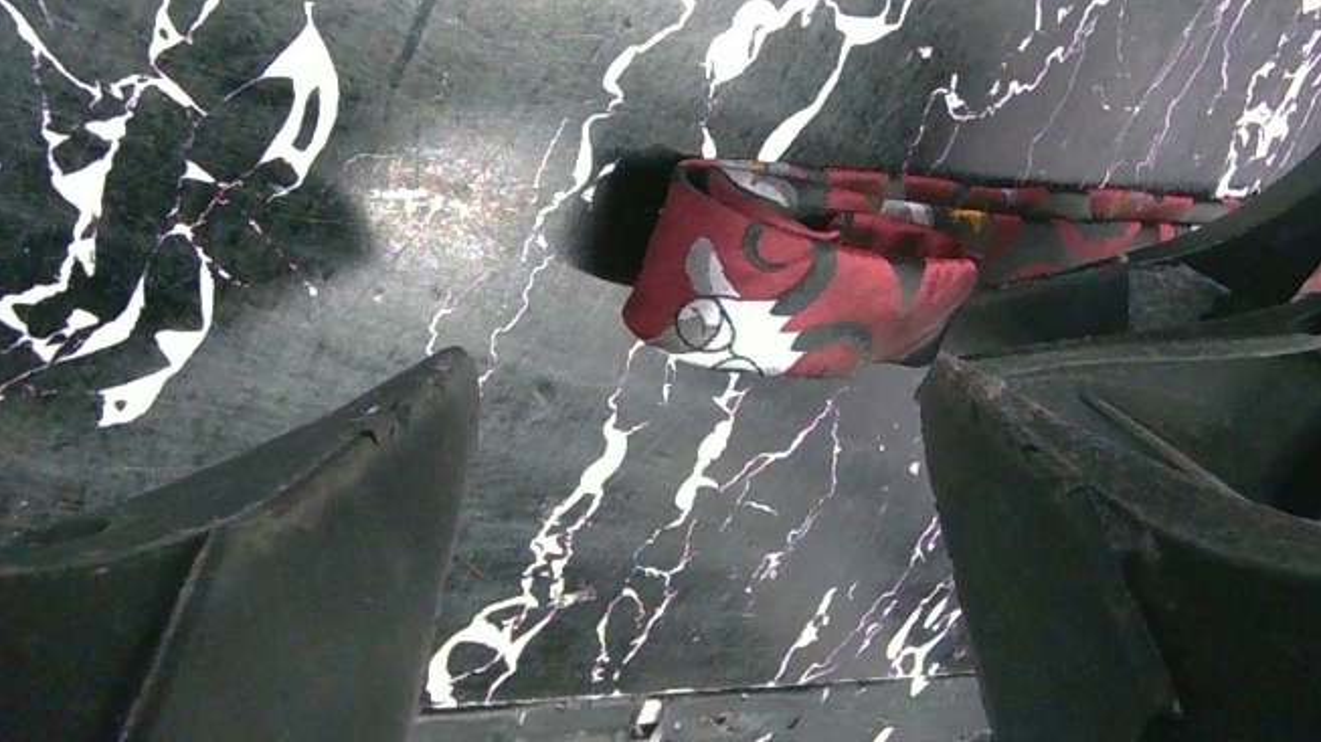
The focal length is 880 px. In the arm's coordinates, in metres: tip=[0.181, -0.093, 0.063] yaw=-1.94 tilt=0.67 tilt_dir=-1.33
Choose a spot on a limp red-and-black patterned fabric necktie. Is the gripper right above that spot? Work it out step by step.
Limp red-and-black patterned fabric necktie: pixel (812, 271)
Where the gripper would land: (567, 247)
Offset right in the image ≈ 0.034 m
Offset up in the image ≈ 0.004 m
Image right, in the arm's axes = (cos(yaw), sin(yaw)) = (cos(-1.94), sin(-1.94)) = (-0.361, -0.933)
Image up, in the arm's axes = (-sin(yaw), cos(yaw)) = (0.933, -0.361)
Move = offset right * image right + offset up * image up = 0.034 * (-0.361, -0.933) + 0.004 * (0.933, -0.361) = (-0.009, -0.033) m
New position = tip + move = (0.181, -0.093) + (-0.009, -0.033) = (0.172, -0.126) m
Length of the move = sqrt((-0.009)^2 + (-0.033)^2) = 0.034 m
Lined up (within 0.02 m)? 0.034 >= 0.02, so no
